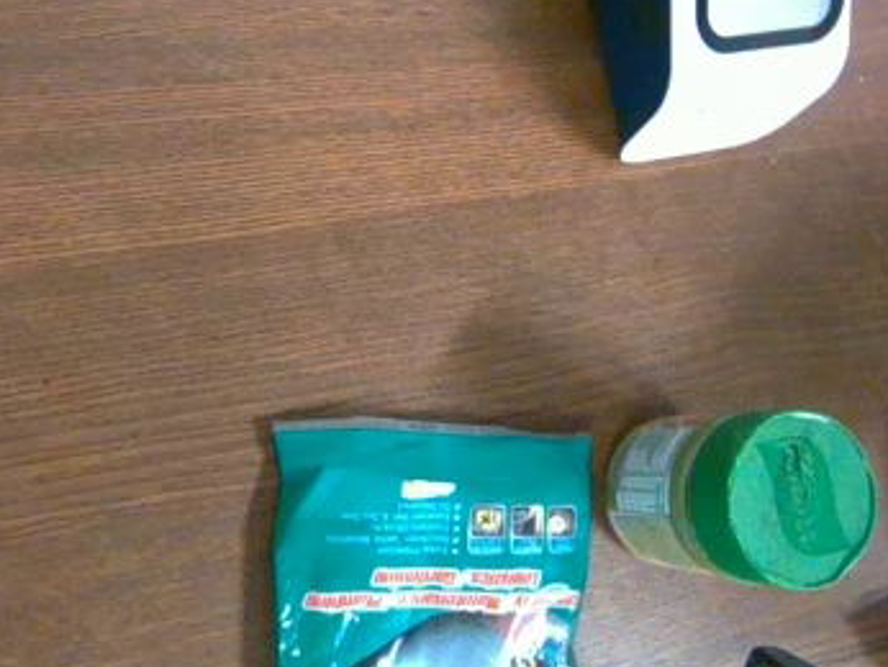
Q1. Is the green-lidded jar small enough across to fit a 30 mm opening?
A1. no

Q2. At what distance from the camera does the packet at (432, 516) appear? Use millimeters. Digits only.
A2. 340

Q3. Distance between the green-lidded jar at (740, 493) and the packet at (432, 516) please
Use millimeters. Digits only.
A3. 115

